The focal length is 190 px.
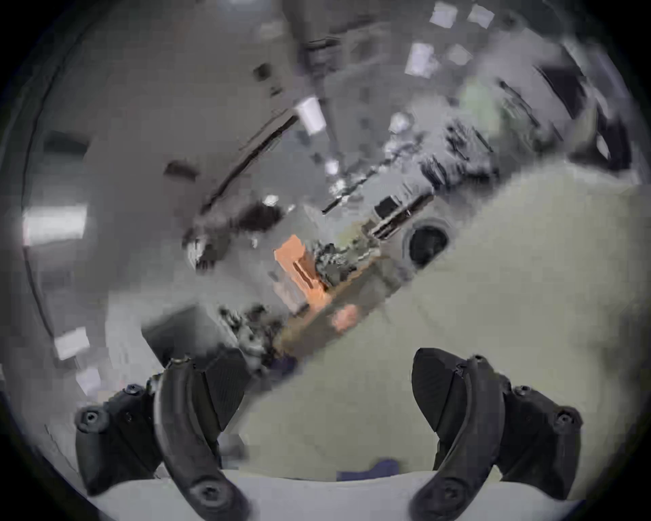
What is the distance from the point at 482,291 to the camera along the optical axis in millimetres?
387

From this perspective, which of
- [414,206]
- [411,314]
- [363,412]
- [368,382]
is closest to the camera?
[363,412]

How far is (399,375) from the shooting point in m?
0.411

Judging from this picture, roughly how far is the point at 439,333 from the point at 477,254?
12.49 inches

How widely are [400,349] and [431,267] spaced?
437mm

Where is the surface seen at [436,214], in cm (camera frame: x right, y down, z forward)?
(85.0, -35.8, 129.3)

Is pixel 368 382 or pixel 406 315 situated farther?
pixel 406 315

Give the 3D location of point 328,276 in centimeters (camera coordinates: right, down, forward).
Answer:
(1.9, 10.8, 133.4)

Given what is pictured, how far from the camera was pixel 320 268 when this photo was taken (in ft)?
4.432

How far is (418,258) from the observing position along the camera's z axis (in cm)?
138.2

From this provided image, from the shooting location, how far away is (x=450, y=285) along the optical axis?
0.544 meters

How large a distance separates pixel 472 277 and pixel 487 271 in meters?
0.052

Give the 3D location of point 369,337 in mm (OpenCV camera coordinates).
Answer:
(176, 310, 731)

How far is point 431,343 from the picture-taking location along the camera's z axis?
1.370 feet

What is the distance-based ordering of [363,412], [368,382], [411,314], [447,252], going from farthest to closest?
[447,252] > [411,314] > [368,382] > [363,412]

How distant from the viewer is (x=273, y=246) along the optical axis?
264.61 inches

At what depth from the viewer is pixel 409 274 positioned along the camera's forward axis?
140.7cm

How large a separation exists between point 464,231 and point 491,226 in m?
0.188

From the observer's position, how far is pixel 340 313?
108.4 cm

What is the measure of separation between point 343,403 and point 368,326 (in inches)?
15.79

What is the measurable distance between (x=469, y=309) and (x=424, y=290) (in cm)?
28.4

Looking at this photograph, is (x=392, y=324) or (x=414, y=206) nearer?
(x=392, y=324)

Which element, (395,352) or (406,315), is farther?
(406,315)
